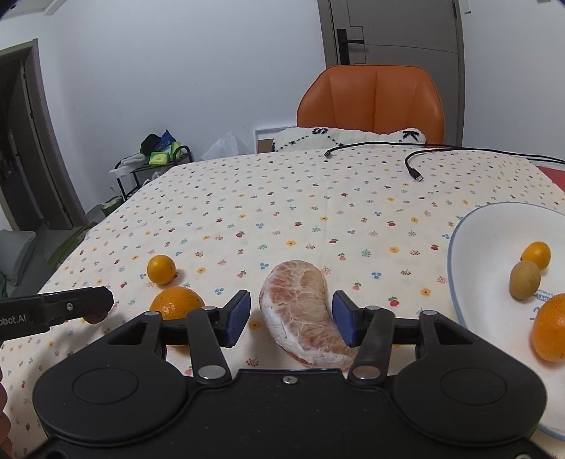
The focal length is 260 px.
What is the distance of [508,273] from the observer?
0.485ft

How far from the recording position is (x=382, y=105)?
0.725 meters

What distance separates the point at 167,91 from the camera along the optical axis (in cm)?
149.4

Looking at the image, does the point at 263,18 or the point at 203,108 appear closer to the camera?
the point at 263,18

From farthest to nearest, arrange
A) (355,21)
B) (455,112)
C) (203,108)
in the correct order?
(203,108), (455,112), (355,21)

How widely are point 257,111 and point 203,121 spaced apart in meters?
0.388

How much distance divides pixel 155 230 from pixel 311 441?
29.4 centimetres

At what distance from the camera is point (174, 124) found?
163.4 cm

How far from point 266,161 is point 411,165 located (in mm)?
229

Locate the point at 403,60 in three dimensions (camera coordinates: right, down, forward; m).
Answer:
(0.656, -1.010, 1.199)

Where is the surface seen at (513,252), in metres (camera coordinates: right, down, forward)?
(0.179, 0.015, 0.157)

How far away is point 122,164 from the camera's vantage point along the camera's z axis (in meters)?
1.604

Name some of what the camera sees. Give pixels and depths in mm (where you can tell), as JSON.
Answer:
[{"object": "small orange", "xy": [161, 269], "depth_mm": 194}, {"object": "peeled pomelo segment", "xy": [300, 311], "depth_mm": 141}, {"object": "black cable", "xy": [413, 169]}, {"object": "big orange fruit", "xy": [551, 332]}, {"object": "large orange", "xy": [176, 302], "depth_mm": 143}, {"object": "white plate", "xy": [487, 247], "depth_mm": 157}]

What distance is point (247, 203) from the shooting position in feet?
0.994

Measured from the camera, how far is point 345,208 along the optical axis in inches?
10.42

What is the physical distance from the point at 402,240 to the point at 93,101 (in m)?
2.467

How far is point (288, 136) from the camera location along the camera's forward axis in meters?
0.788

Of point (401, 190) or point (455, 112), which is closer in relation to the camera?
point (401, 190)
